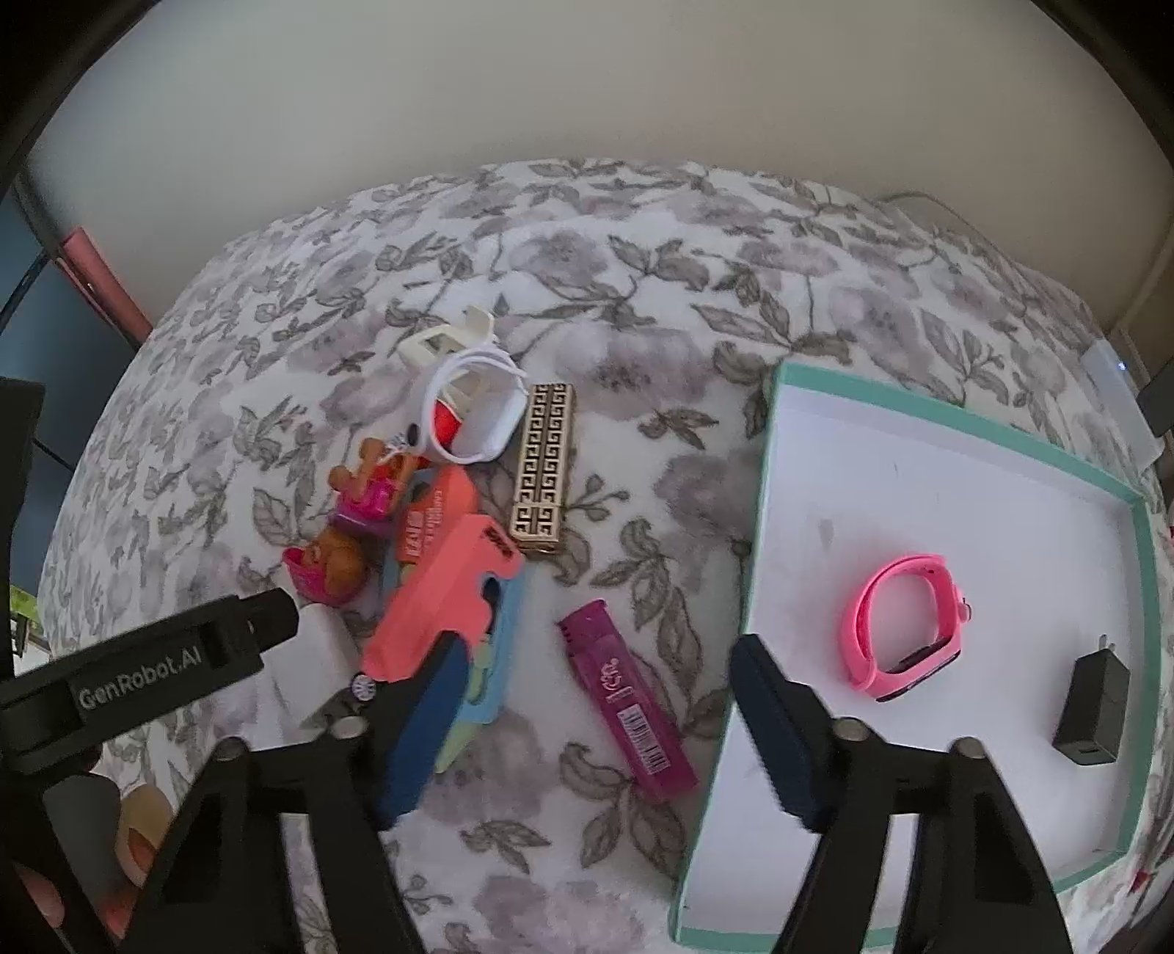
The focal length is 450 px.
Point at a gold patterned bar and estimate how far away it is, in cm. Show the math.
Pixel: (547, 470)
Opposite edges: (517, 464), (568, 470)
Apparent size = sqrt((568 - 517)**2 + (470 - 464)**2) = 51 px
Real size ~ 2.3 cm
Depth = focal length * real size / apparent size = 450 * 2.3 / 51 = 20.3 cm
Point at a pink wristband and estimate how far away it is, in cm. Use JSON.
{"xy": [910, 624], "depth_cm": 15.6}
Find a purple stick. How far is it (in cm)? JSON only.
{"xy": [624, 704], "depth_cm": 15.5}
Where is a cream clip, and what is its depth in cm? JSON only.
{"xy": [439, 340], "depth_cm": 22.5}
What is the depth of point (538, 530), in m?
0.18
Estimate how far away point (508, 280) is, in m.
0.26
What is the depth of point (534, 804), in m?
0.15
